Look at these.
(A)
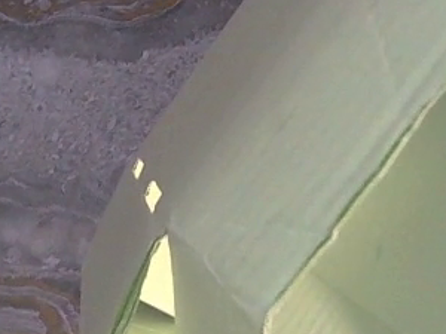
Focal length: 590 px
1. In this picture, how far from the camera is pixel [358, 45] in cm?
7.3cm
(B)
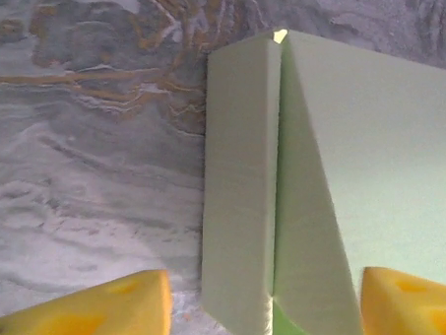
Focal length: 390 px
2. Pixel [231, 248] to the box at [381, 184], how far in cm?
5.7cm
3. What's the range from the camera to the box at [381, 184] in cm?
12.6cm
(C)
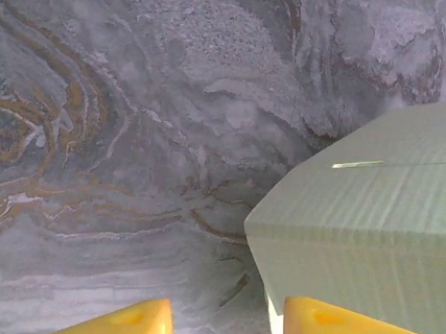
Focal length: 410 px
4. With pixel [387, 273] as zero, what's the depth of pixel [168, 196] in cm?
4.5cm
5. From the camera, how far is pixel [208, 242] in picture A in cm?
7.3cm
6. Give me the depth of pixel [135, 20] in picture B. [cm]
13.3cm
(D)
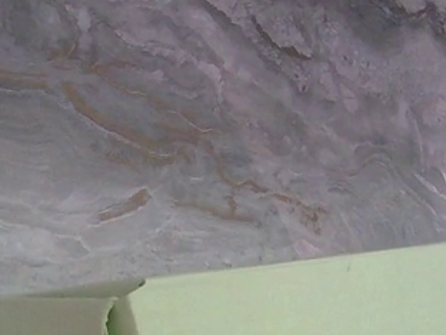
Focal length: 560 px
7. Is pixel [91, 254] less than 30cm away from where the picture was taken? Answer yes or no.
yes
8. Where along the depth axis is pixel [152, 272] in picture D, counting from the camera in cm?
21.4cm
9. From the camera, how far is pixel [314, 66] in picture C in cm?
27.3cm
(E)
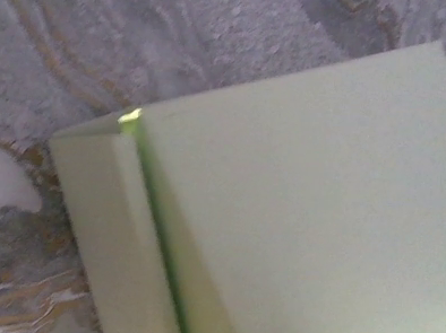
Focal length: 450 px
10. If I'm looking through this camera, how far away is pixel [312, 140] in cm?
12.1cm
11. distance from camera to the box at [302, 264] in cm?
10.6cm
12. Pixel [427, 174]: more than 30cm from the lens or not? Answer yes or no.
no
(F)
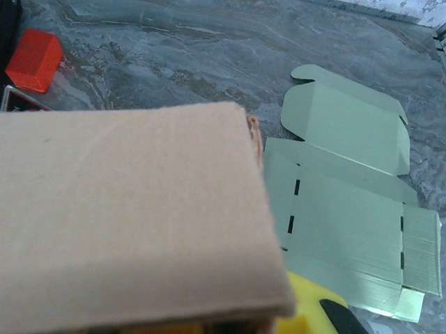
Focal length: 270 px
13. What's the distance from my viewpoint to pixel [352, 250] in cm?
30.5cm
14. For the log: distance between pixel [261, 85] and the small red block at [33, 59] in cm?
26.9cm
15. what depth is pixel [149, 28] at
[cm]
36.8cm
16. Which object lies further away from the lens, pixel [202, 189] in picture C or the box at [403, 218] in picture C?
pixel [202, 189] in picture C
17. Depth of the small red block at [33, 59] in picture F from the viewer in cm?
28.2cm
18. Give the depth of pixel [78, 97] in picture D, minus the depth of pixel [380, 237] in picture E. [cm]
8.0cm
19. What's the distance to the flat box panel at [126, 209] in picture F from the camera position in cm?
5.6cm
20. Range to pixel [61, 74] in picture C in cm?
15.6cm
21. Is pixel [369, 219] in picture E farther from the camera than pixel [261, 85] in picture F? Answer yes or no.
no
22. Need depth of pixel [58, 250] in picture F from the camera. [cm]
4.9cm
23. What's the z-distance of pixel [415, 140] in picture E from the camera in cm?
15.2cm
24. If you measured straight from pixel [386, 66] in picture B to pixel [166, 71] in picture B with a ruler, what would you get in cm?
8.5cm
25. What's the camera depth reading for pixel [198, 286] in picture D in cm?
10.3cm
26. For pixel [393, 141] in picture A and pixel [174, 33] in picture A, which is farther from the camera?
pixel [174, 33] in picture A
